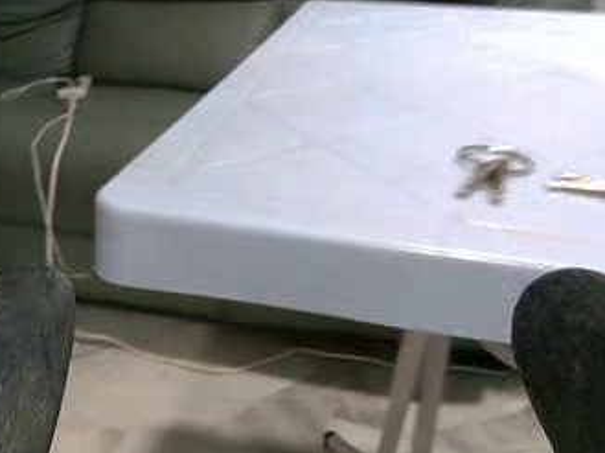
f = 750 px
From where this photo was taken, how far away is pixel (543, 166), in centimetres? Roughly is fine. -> 43
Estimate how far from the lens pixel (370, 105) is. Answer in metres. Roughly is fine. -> 0.55
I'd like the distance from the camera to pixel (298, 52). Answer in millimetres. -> 712
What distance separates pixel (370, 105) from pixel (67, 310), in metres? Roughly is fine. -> 0.47
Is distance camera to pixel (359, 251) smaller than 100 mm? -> No.
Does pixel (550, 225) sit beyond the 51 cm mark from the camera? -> No.
